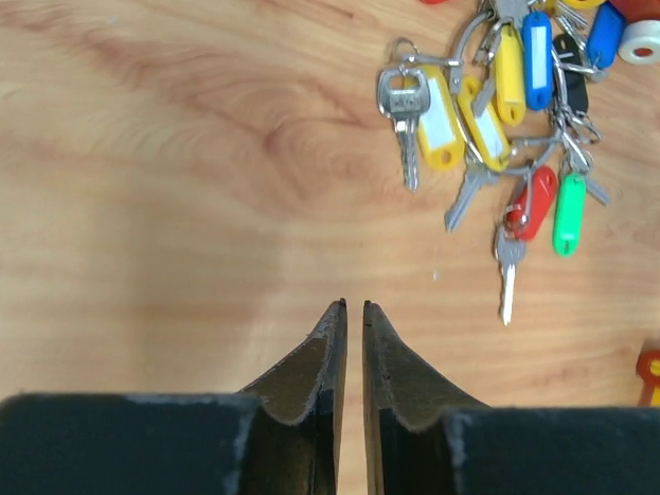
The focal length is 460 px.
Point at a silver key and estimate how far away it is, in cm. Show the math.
Pixel: (405, 103)
Endpoints: (403, 69), (403, 178)
Span in the image = 178 - 69 = 109 px
Actual span ≈ 4.8 cm
Depth = focal length * actual span / span in the image = 460 * 4.8 / 109 = 20.3 cm
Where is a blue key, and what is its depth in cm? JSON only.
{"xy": [604, 39], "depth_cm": 26.9}
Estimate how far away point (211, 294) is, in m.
0.17
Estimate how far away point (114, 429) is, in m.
0.03
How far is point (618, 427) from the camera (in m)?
0.03
